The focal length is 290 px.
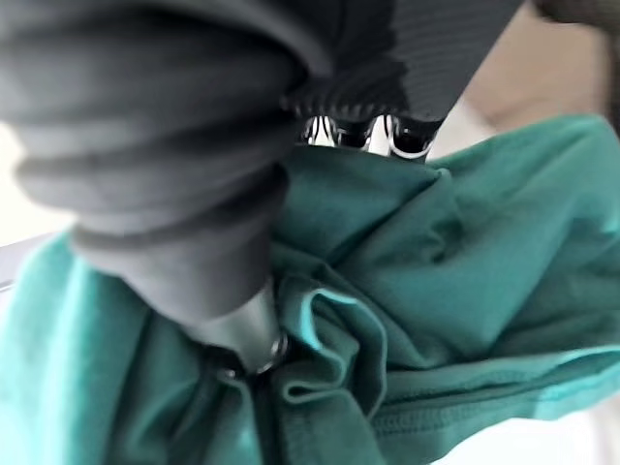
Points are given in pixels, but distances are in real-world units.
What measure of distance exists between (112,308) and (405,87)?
8.8 cm

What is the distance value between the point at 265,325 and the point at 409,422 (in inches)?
2.35

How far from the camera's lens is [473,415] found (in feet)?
0.326

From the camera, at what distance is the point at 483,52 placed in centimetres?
6.3

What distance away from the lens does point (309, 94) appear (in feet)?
0.216

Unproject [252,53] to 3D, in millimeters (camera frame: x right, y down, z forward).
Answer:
(-8, -31, 48)

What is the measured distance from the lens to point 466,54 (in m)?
0.063

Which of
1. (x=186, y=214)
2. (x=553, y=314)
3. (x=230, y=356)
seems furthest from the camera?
(x=553, y=314)

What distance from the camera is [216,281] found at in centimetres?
6.6

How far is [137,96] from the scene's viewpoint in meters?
0.043

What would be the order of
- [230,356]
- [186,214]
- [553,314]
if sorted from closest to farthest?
1. [186,214]
2. [230,356]
3. [553,314]

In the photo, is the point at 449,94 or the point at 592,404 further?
the point at 592,404

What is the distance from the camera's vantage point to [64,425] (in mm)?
62

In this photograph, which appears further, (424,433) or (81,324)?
(424,433)

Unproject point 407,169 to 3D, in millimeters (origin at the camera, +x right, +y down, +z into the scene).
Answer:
(38, -27, 107)

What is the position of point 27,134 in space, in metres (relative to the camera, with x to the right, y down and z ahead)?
(-0.044, -0.018, 0.046)

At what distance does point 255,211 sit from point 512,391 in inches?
4.46

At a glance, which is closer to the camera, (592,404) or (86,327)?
(86,327)

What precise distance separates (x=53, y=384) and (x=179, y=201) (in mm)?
56

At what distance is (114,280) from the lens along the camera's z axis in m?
0.071

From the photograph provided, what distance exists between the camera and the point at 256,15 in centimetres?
4.4
